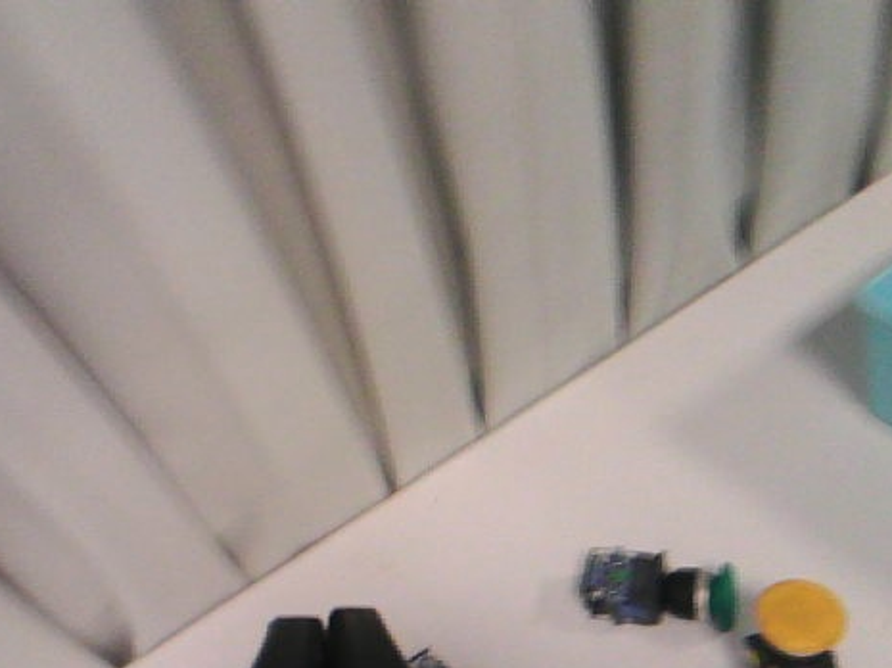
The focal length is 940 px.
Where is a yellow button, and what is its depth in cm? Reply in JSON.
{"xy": [798, 613], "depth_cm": 44.7}
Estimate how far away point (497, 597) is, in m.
0.576
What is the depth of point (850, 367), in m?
0.616
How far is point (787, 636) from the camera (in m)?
0.443
